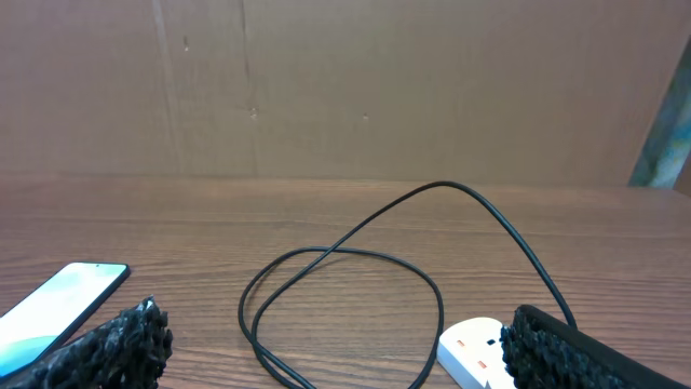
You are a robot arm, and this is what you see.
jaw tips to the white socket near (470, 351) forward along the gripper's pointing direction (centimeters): 12.7
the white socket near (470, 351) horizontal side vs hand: right
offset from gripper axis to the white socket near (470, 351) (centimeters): right 10.0, down 15.7
